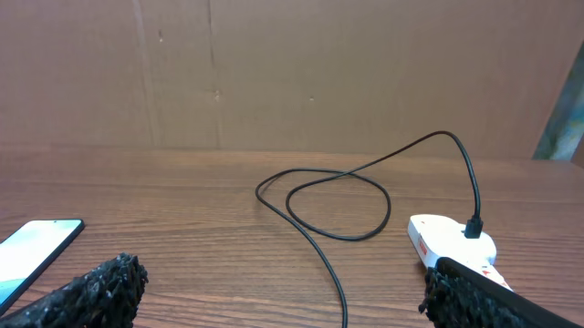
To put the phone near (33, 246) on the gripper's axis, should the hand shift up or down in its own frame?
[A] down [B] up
A
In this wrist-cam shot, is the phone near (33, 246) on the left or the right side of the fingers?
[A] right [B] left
B
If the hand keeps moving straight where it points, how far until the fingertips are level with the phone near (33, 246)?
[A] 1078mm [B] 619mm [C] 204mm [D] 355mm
C
